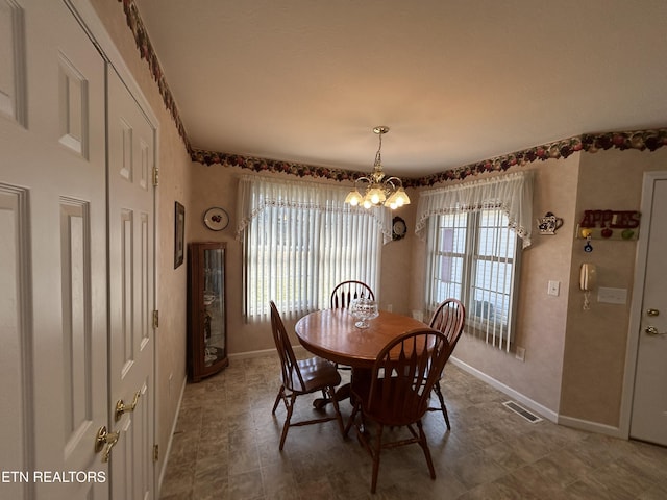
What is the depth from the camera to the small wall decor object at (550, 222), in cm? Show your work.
Edge pixels: (537, 223), (563, 223)
Actual span across the view ≈ 22.4 cm
Span in pixels = 563 - 537 = 26 px
Focal length ≈ 270 px
Depth = focal length * actual span / span in pixels = 270 * 22.4 / 26 = 232.6 cm
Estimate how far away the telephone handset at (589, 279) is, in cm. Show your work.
Edge pixels: (588, 263), (587, 292)
Actual span across the view ≈ 23.0 cm
Span in pixels = sqrt((588 - 587)^2 + (292 - 263)^2) = 29 px
Depth = focal length * actual span / span in pixels = 270 * 23.0 / 29 = 214.1 cm
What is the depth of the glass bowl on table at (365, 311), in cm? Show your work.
Edge pixels: (363, 297), (363, 328)
Actual span across the view ≈ 27.9 cm
Span in pixels = 328 - 297 = 31 px
Depth = focal length * actual span / span in pixels = 270 * 27.9 / 31 = 243.0 cm
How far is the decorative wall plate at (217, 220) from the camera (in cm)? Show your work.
Edge pixels: (202, 219), (229, 219)
Actual span across the view ≈ 30.0 cm
Span in pixels = 229 - 202 = 27 px
Depth = focal length * actual span / span in pixels = 270 * 30.0 / 27 = 300.0 cm
